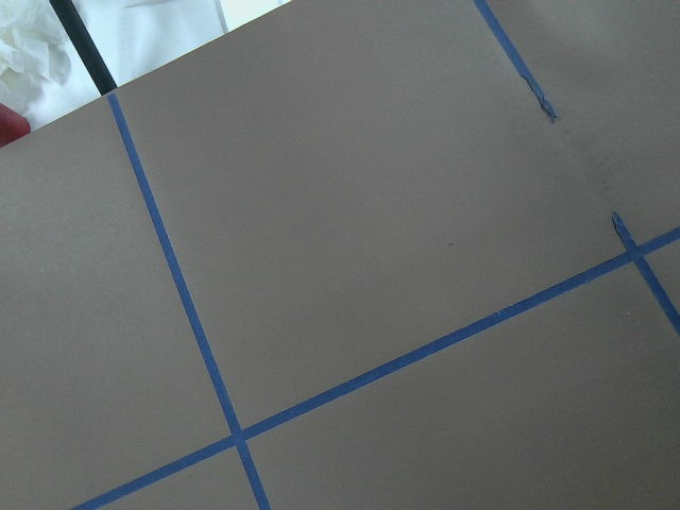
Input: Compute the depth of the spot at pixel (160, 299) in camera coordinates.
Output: Estimated at 50.3 centimetres.
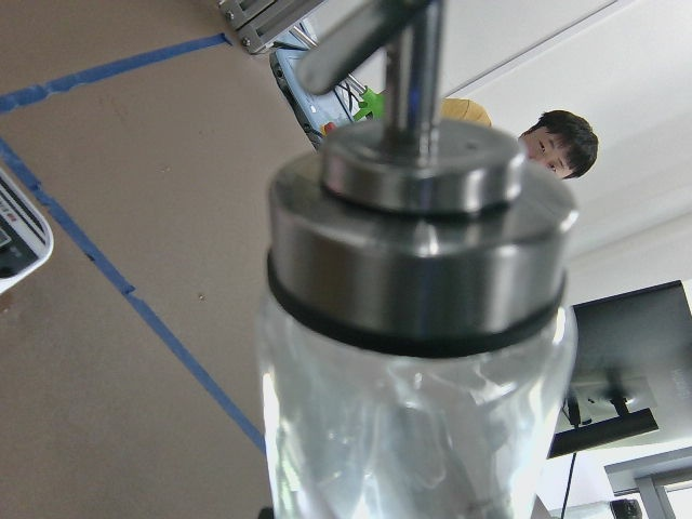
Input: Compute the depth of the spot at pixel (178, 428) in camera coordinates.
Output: Estimated at 30.6 centimetres.
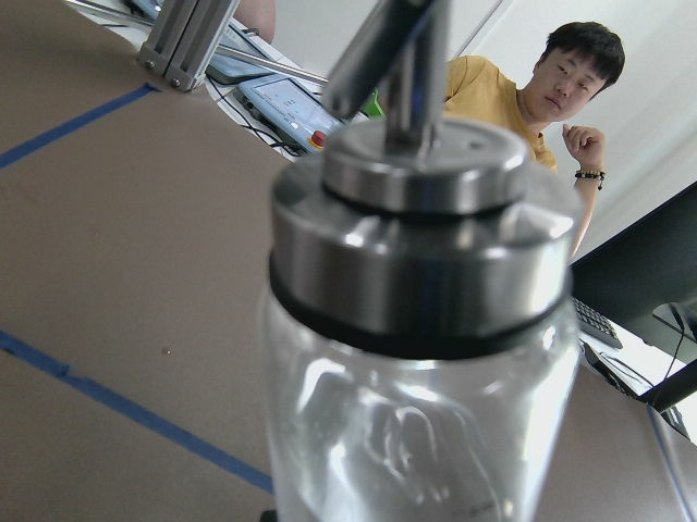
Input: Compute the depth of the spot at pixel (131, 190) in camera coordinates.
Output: Estimated at 41.6 centimetres.
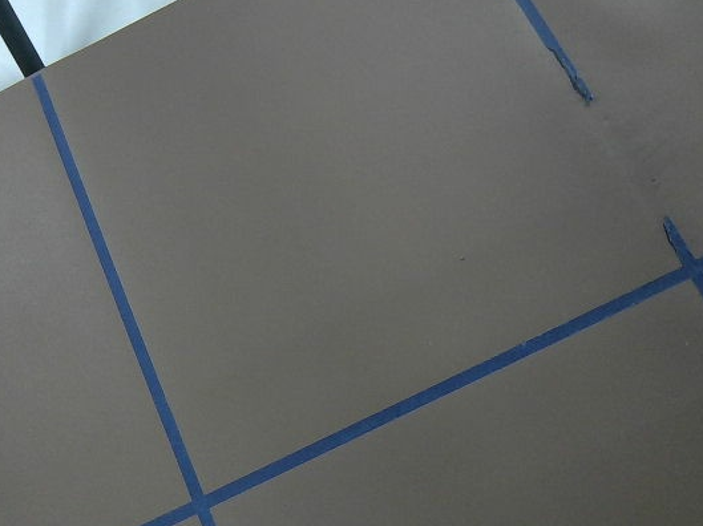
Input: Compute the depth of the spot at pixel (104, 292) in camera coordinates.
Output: Estimated at 50.1 centimetres.
